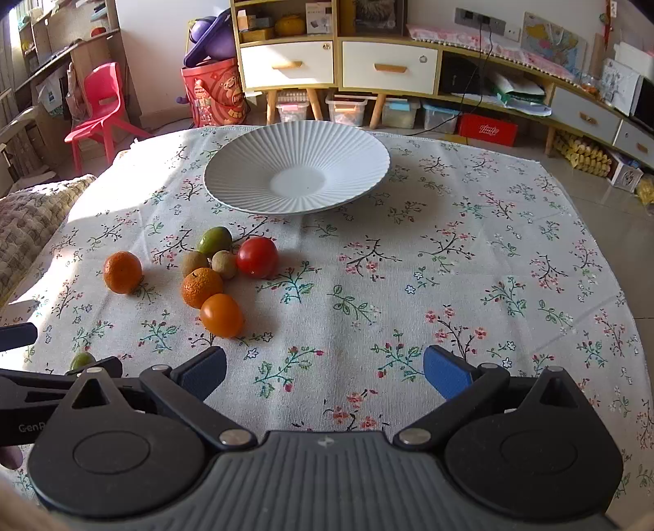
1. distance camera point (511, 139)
I'd estimate 109.1 centimetres.
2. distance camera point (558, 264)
I'd estimate 26.9 centimetres.
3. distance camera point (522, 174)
I'd estimate 39.4 centimetres.
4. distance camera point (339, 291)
I'd estimate 25.2 centimetres.
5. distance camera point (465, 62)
I'd estimate 89.2 centimetres.
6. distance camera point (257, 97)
I'd estimate 129.2 centimetres.
